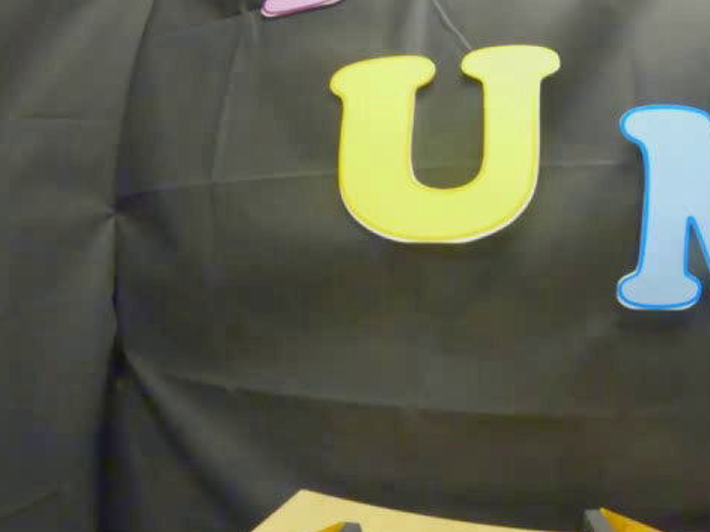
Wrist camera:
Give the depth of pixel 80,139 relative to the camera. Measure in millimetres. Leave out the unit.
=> 878
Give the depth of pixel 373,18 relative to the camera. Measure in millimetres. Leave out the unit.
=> 806
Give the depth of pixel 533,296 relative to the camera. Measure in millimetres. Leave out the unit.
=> 682
